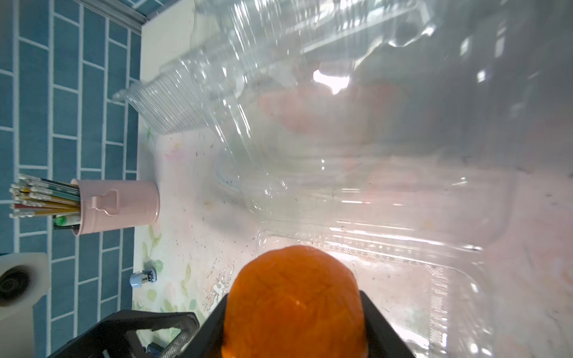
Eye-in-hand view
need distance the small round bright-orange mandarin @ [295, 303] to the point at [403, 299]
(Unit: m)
0.159
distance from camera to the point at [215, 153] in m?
0.323
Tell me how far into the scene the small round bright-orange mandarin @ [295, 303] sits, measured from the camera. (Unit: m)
0.068
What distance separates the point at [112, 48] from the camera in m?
0.465
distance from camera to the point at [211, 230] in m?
0.329
